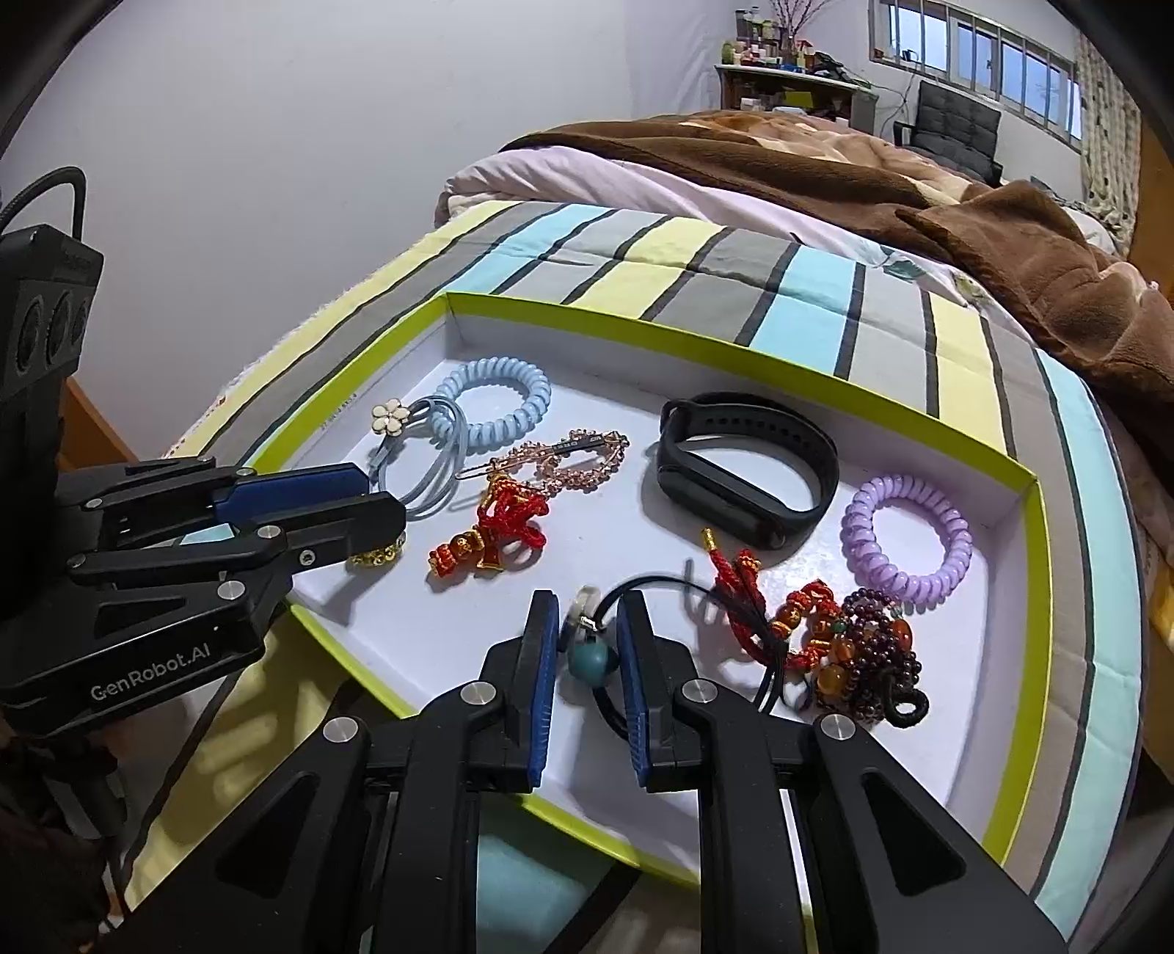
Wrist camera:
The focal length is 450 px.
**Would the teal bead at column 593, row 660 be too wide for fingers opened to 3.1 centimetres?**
No.

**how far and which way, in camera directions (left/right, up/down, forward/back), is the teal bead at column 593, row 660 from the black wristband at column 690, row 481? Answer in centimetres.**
3.1 to the left, then 4.7 down, then 2.7 back

